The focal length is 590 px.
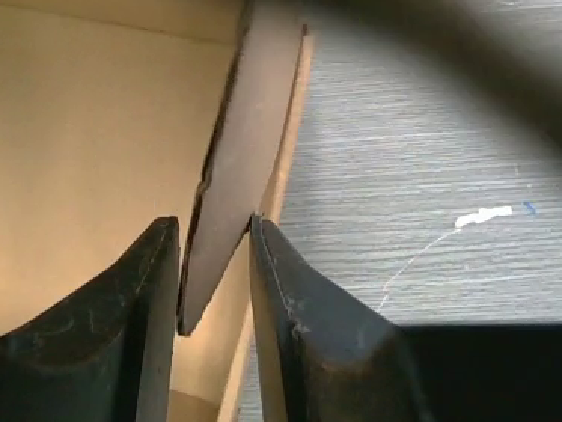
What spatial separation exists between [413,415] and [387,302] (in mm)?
291

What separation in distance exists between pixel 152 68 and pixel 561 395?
0.283m

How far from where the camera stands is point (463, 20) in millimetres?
377

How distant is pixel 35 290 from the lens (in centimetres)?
29.4

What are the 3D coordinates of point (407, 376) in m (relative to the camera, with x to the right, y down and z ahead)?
(0.008, 0.010, 0.038)

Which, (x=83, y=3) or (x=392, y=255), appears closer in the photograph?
(x=83, y=3)

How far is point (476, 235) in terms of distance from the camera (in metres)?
0.334

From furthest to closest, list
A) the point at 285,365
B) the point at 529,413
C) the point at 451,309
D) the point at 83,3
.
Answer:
the point at 451,309
the point at 83,3
the point at 285,365
the point at 529,413

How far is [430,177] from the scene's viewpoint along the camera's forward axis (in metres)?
0.344

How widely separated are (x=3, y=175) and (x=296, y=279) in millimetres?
240

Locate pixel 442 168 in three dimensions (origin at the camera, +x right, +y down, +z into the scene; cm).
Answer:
(9.1, -2.5, 34.6)

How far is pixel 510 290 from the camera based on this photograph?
32.5cm

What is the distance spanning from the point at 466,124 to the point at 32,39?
24.8 centimetres

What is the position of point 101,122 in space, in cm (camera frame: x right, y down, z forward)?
(-9.2, -4.5, 29.4)

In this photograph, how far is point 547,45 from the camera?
0.370 m

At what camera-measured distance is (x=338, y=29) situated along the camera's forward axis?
375 mm

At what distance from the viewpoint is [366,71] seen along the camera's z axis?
0.365m

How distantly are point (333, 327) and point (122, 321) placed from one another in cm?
2.9

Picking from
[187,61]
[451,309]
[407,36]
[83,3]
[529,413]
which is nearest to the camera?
[529,413]

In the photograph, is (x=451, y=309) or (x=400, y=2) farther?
(x=400, y=2)

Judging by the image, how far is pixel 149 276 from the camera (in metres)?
0.104

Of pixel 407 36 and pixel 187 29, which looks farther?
pixel 407 36

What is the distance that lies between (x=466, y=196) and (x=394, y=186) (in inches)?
1.55
